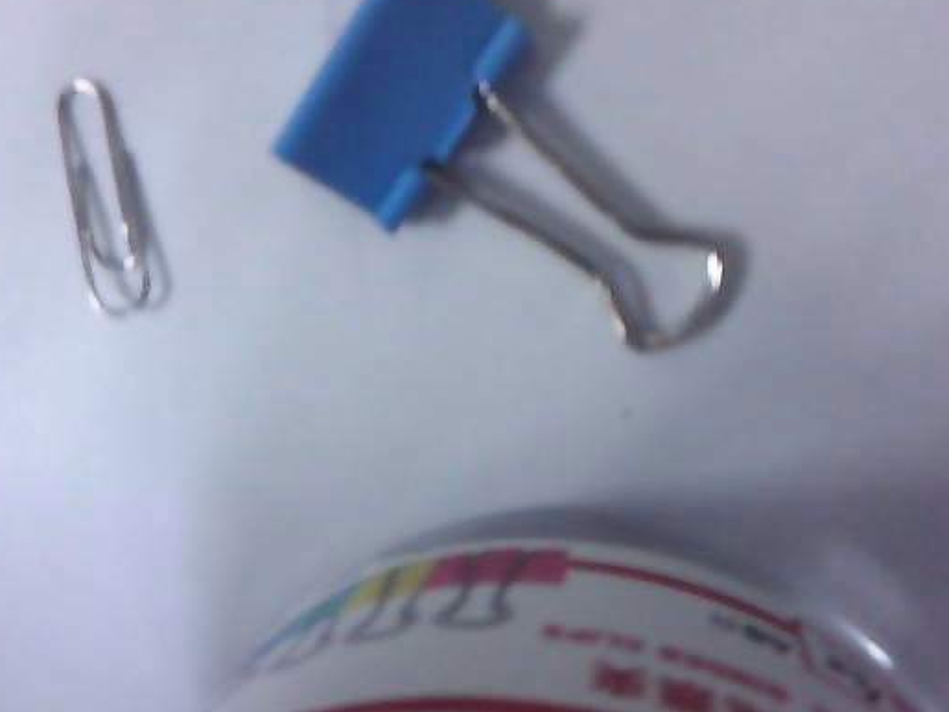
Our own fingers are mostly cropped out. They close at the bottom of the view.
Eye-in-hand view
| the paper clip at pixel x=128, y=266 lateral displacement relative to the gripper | 3.6 cm to the left. |
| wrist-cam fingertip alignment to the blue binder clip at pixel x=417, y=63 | 0.1 cm to the right, 6.3 cm up. |
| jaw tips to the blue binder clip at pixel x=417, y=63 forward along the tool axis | 2.6 cm. |
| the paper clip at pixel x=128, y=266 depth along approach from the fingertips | 3.1 cm. |
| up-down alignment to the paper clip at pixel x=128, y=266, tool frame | 3.7 cm up. |
